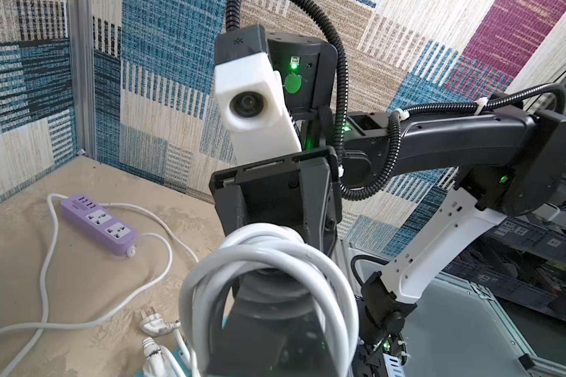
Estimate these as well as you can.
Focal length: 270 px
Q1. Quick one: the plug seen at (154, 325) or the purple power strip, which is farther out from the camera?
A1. the purple power strip

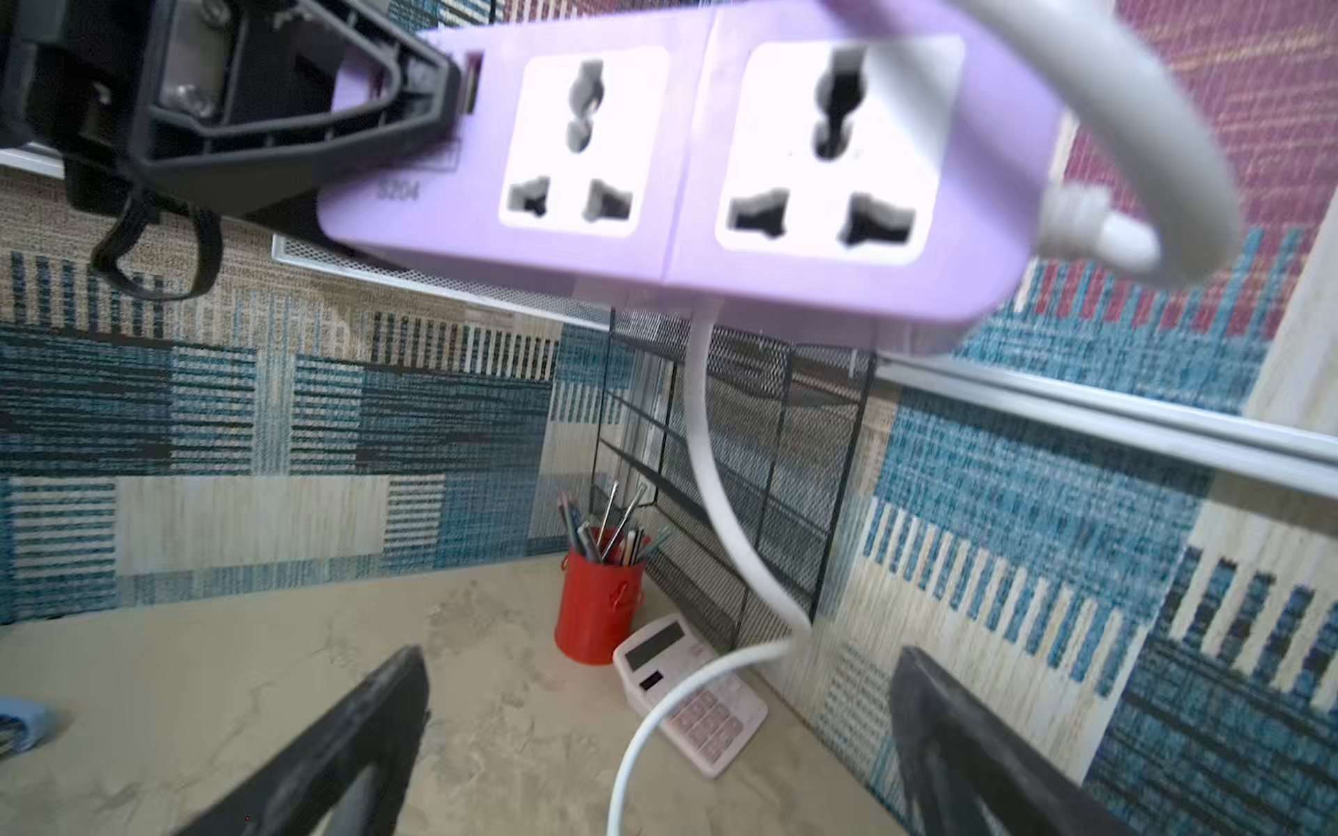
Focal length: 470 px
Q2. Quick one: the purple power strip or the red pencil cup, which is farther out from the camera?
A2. the red pencil cup

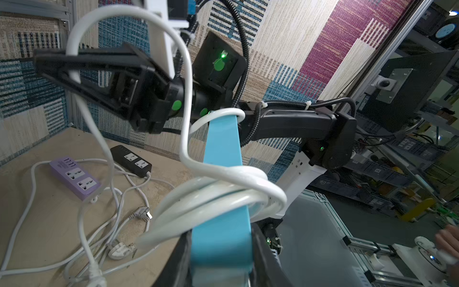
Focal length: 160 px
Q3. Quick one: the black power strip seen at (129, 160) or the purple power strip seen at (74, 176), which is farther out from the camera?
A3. the black power strip

